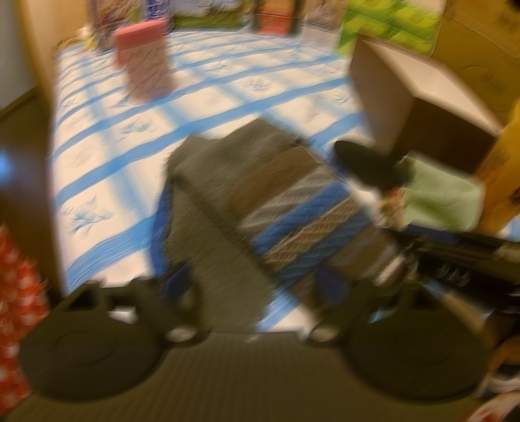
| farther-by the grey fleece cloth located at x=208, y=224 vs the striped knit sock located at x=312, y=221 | 0.028m |
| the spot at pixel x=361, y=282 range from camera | 0.094m |
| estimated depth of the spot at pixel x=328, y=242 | 0.172m |
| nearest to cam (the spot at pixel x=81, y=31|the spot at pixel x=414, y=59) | the spot at pixel x=414, y=59 |
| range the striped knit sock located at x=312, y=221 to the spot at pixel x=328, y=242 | 0.019m |
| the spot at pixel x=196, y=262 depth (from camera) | 0.183m |
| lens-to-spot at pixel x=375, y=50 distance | 0.300m |
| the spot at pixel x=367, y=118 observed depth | 0.344m |
